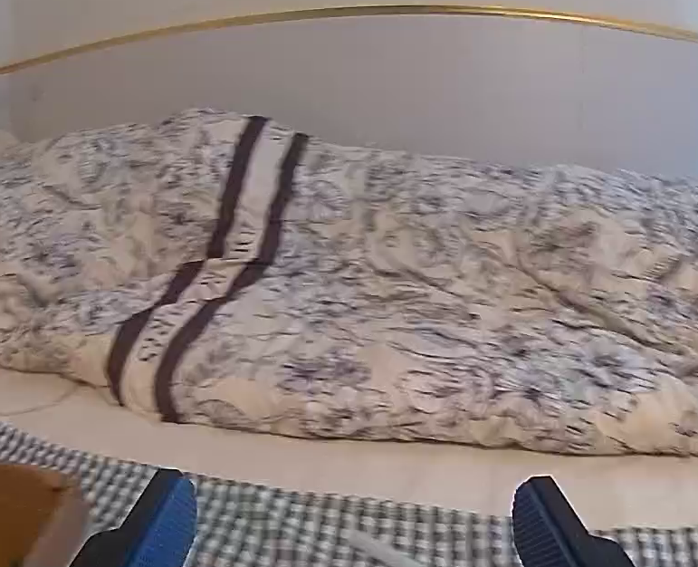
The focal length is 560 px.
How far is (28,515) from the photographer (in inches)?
14.92

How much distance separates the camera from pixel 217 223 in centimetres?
96.3

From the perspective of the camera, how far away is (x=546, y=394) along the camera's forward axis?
59.9cm

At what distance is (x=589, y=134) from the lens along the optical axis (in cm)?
121.5

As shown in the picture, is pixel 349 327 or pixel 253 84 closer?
pixel 349 327

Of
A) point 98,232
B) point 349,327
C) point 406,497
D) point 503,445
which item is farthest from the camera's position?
point 98,232

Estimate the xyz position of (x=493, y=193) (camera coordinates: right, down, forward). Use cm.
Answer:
(24.8, -15.8, 93.7)

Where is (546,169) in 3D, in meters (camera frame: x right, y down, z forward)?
(0.356, -0.211, 0.962)

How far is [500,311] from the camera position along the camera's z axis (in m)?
0.794

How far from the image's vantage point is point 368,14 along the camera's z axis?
1259mm

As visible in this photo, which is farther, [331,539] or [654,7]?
[654,7]

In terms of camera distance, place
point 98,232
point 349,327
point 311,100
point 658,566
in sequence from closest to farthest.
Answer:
point 658,566 < point 349,327 < point 98,232 < point 311,100

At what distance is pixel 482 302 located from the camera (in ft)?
2.694

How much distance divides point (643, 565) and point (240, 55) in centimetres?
139.0

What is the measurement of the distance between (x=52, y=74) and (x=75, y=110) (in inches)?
6.47

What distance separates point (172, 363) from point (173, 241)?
0.301 m

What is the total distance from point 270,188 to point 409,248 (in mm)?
296

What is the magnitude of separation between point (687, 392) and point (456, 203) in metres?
0.511

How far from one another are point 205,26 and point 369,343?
1.085 m

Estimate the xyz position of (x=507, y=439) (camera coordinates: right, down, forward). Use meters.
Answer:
(0.180, 0.175, 0.599)

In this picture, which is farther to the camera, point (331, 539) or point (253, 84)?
point (253, 84)

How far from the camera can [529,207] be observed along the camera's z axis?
889 millimetres

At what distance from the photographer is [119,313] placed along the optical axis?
0.800 meters
